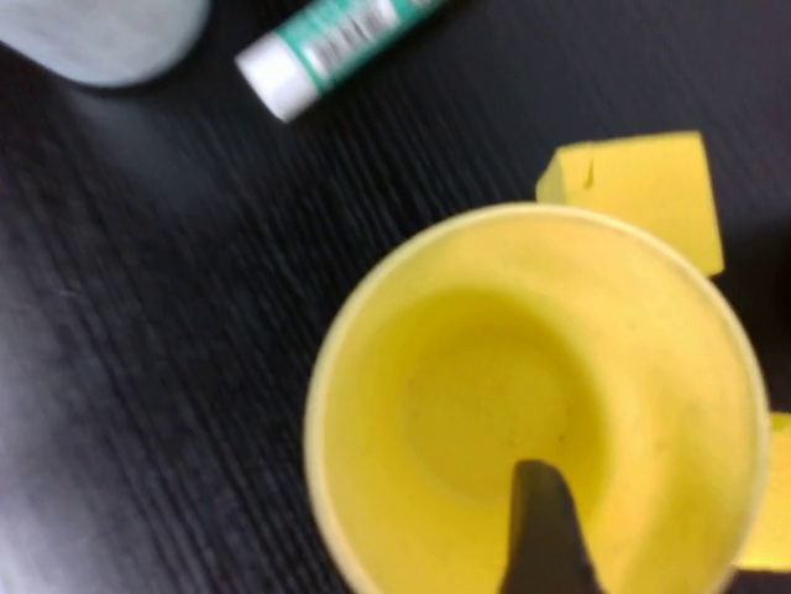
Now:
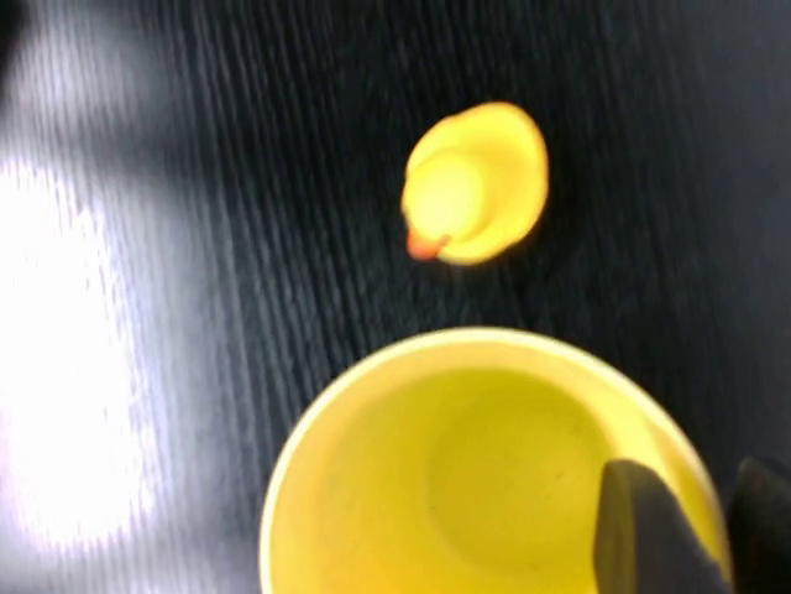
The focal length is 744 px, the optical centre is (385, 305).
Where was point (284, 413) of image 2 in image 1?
out of view
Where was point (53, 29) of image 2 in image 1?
out of view
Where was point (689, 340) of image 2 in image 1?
out of view
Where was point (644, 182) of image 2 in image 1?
out of view
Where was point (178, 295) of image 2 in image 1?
out of view
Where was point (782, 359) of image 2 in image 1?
out of view
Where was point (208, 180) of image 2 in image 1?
out of view
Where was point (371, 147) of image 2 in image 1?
out of view
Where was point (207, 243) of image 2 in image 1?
out of view
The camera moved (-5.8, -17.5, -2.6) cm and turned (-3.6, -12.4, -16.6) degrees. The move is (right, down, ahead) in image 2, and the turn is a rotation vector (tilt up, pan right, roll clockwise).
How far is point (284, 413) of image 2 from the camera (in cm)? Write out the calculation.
Match in image 1: out of view, so can't triangulate
Depth ≈ 31.1 cm
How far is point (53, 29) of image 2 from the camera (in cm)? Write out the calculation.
Match in image 1: out of view, so can't triangulate
Depth ≈ 34.5 cm
